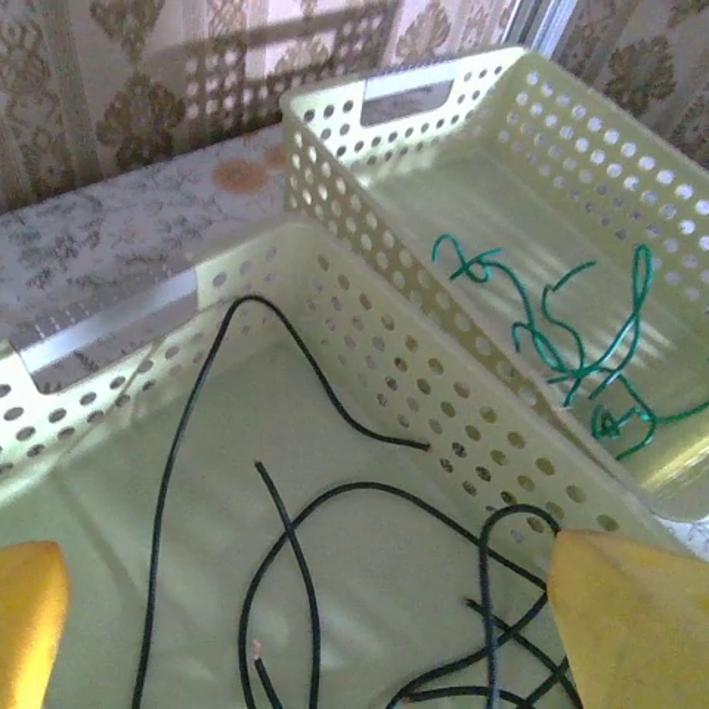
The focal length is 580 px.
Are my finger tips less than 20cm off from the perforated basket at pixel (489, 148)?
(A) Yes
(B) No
B
